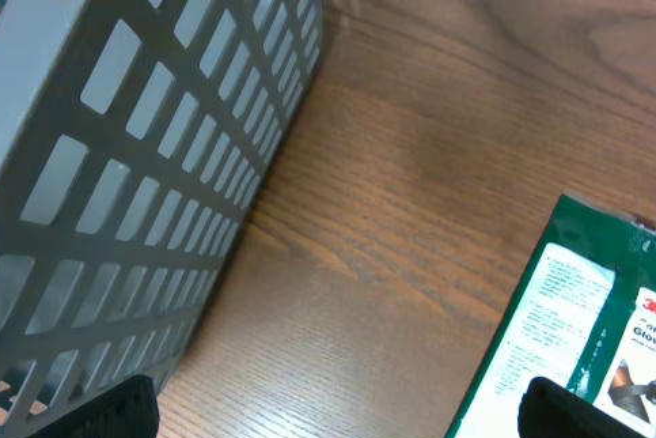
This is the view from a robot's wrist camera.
hand lateral shift for the grey basket at pixel x=84, y=182 - left: 2.9 in
fingertip plane to the grey basket at pixel x=84, y=182 - 2.2 in
the packet at pixel x=617, y=318 forward separation from the jaw tips along the gripper's pointing direction - 7.3 in
